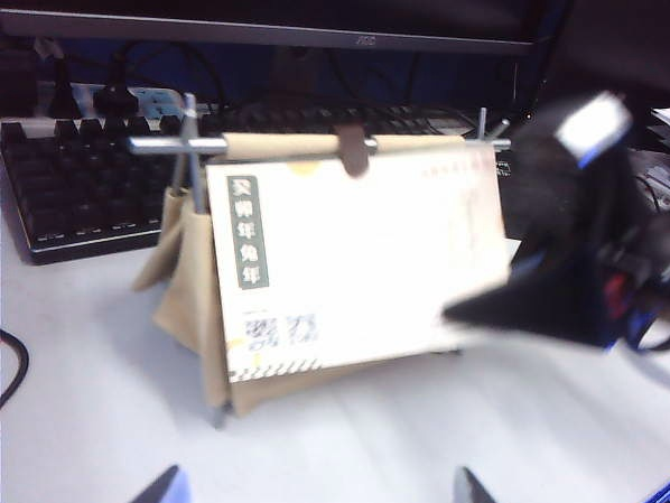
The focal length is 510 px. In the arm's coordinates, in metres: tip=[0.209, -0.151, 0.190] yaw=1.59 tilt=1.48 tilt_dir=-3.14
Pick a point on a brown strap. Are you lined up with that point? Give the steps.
Brown strap: at (352, 150)
Spot straight below the gripper: below the picture
Error right in the picture ≈ 0.002 m
Error up in the picture ≈ 0.190 m
Picture right, in the arm's axes = (cos(yaw), sin(yaw)) = (cos(1.59), sin(1.59)) = (-0.019, 1.000)
Picture up, in the arm's axes = (-sin(yaw), cos(yaw)) = (-1.000, -0.019)
Move = error right × picture right + error up × picture up = 0.002 × (-0.019, 1.000) + 0.190 × (-1.000, -0.019) = (-0.190, -0.002) m
New position = tip + move = (0.209, -0.151) + (-0.190, -0.002) = (0.019, -0.153) m
Distance to move = √((-0.190)² + (-0.002)²) = 0.190 m
Lined up (within 0.02 m)? 0.190 ≥ 0.02, so no
